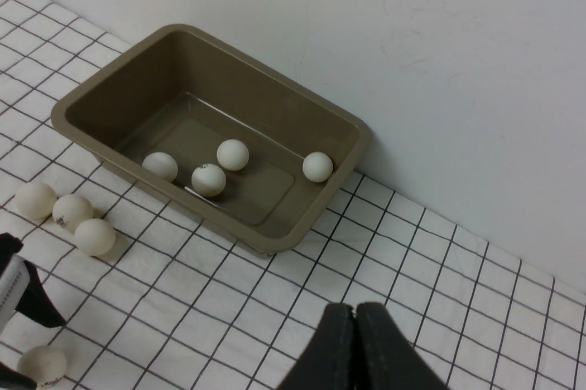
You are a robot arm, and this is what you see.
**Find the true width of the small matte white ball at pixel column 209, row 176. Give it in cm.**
3.9 cm.

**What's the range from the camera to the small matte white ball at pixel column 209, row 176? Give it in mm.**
599 mm.

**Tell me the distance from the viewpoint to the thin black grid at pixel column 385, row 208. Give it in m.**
0.680 m.

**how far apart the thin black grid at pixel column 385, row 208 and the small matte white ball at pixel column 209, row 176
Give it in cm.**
23.4 cm.

